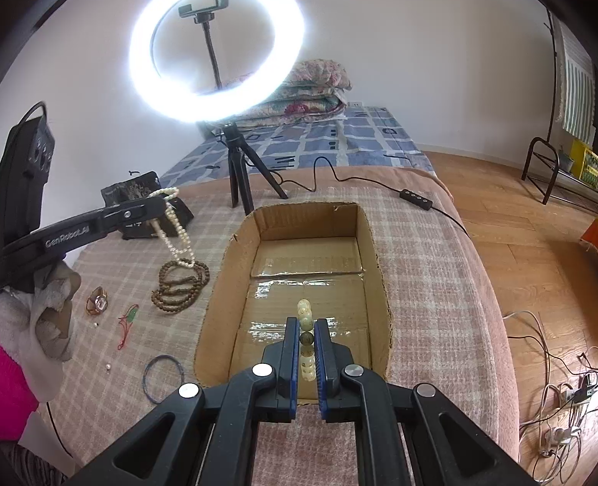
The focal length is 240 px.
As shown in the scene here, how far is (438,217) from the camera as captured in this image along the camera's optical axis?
382 millimetres

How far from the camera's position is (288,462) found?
0.15 meters

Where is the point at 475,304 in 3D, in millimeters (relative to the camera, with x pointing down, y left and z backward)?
(75, -233, -240)

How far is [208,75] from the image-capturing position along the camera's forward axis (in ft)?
3.57

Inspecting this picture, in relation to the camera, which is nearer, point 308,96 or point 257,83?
point 257,83

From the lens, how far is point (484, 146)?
1275 mm

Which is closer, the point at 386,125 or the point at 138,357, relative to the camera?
the point at 138,357

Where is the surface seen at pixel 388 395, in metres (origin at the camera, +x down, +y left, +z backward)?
(0.045, -0.027, -0.056)

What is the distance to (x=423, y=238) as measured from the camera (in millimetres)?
346

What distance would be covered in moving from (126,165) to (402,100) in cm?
160.1

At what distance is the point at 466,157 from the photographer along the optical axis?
137.3 cm

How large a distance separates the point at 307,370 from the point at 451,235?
0.35 metres

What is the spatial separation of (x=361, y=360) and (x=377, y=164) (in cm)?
53.0

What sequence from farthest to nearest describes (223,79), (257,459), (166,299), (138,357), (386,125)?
(223,79), (386,125), (166,299), (138,357), (257,459)

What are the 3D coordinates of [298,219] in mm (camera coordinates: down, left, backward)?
(-36, 1, -363)

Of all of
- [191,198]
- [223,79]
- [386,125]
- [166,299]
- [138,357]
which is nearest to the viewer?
[138,357]

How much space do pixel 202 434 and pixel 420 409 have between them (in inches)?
2.55

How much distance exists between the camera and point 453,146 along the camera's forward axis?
1.38 meters

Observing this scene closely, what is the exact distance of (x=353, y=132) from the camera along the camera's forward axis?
34.10 inches

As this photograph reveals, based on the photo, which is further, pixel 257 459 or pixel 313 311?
pixel 313 311

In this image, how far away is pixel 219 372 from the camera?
0.690ft

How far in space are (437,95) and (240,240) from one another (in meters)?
1.66

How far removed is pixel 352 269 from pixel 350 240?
5.9 cm
